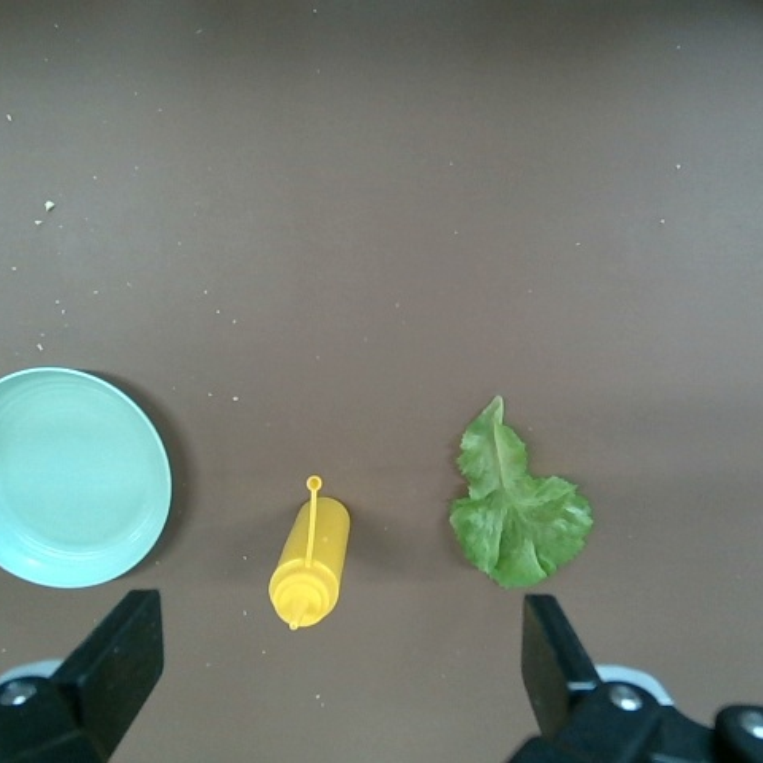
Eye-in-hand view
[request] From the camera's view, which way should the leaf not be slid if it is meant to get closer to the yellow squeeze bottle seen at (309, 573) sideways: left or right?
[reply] Right.
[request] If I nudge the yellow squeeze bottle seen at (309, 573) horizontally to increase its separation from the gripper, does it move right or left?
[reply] Left.
